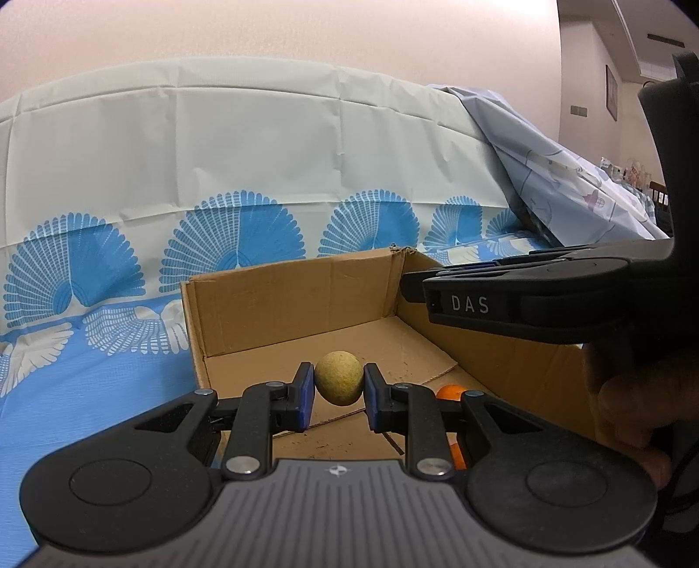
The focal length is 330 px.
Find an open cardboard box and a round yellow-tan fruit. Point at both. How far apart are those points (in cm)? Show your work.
Open cardboard box: at (296, 301), depth ≈ 37.6 cm
Round yellow-tan fruit: at (338, 377), depth ≈ 13.6 cm
Difference in the image plane ≈ 5.6 cm
Depth difference = 37.6 - 13.6 = 24.0 cm
Distance = √(difference in the image plane² + depth difference²) = √(5.6² + 24.0²) = 24.6 cm
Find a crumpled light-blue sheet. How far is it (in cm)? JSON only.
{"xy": [567, 183], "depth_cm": 75.2}
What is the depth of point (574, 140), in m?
2.105
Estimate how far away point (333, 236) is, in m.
0.651
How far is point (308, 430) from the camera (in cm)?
28.4
